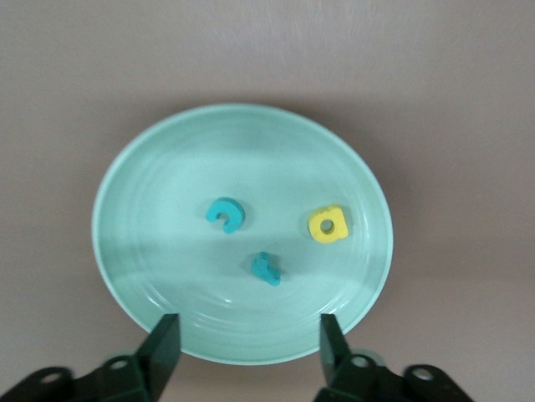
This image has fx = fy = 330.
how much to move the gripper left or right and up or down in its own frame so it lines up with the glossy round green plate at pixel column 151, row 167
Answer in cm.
Go 7cm left and 8cm up.

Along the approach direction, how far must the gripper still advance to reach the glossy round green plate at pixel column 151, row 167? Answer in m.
0.05m from the fingertips.

